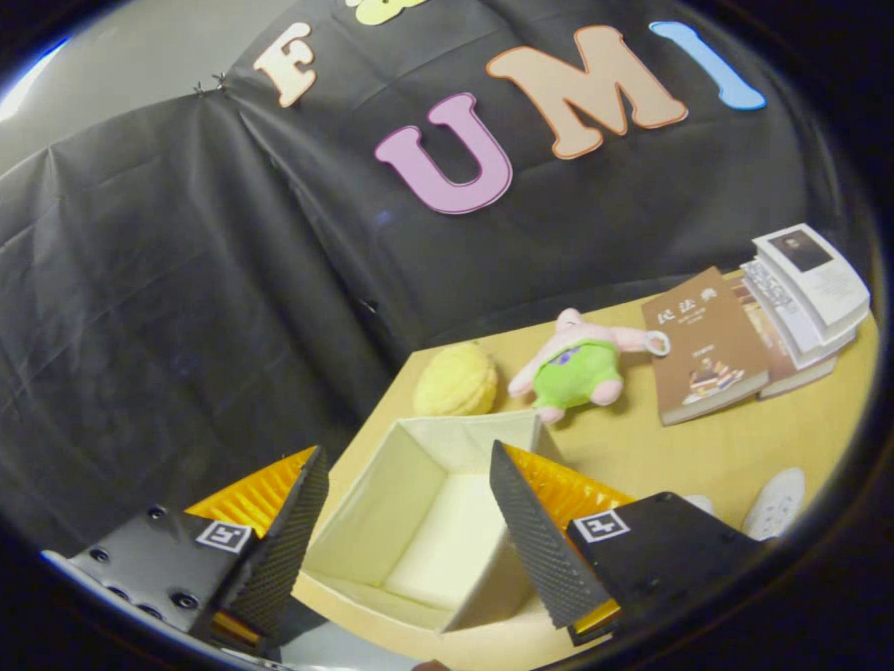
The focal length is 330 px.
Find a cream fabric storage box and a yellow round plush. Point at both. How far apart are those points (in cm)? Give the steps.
Cream fabric storage box: pixel (373, 511), depth ≈ 33.0 cm
Yellow round plush: pixel (457, 380), depth ≈ 53.5 cm
Gap across the image ≈ 19.3 cm
Depth gap = 53.5 − 33.0 = 20.5 cm
Total distance = √(gap across the image² + depth gap²) = √(19.3² + 20.5²) = 28.2 cm
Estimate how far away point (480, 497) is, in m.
0.374
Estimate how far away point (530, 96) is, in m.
0.500
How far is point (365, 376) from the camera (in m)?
1.018
